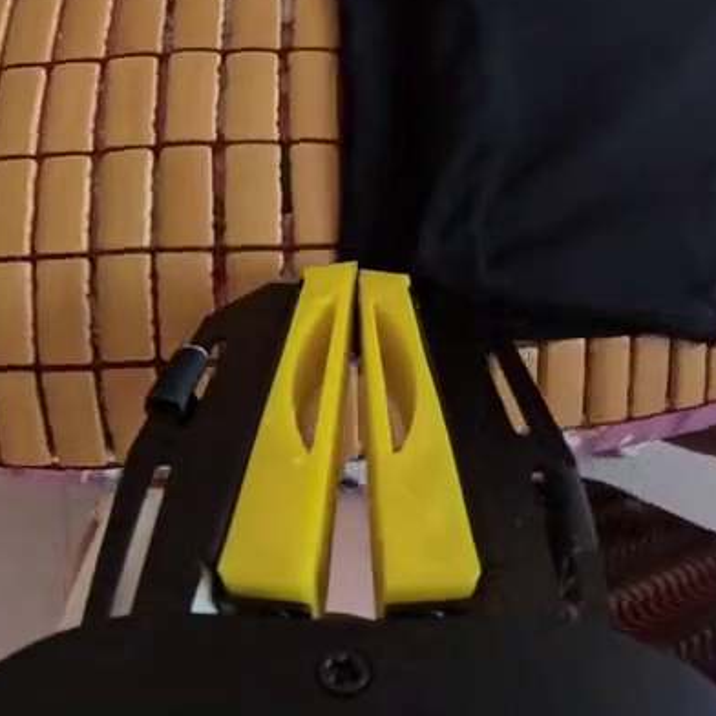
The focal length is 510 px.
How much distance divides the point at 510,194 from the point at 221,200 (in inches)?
4.36

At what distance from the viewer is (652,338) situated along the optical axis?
0.21 metres

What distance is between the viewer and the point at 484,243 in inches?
7.37

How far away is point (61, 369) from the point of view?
17.3 centimetres

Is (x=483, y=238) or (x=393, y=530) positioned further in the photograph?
(x=483, y=238)

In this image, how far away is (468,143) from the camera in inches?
7.23

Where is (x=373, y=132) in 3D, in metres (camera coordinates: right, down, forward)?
(0.006, -0.083, 0.178)

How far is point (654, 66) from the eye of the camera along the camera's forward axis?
200mm

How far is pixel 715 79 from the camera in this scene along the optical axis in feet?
0.68

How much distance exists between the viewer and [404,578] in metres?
0.07

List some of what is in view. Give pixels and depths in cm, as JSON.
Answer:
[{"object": "tan tiled mat", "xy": [30, 13], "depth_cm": 15.7}, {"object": "black short-sleeve shirt", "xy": [607, 75], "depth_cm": 19.5}]

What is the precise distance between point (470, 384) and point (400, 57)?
0.489 ft

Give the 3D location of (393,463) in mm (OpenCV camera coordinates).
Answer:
(5, 16, 80)

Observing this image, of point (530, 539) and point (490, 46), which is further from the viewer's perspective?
point (490, 46)

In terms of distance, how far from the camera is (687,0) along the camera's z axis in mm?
203

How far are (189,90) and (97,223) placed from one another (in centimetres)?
6.1
